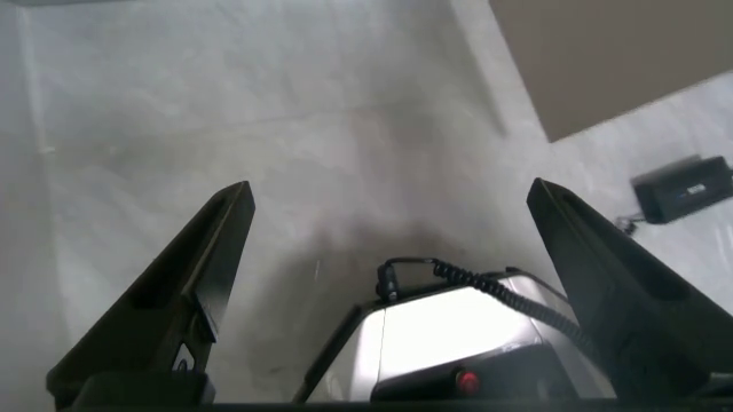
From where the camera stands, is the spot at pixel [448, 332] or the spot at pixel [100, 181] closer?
The spot at pixel [448, 332]
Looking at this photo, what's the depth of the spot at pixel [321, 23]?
0.744 m
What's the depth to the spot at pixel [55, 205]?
0.639 m
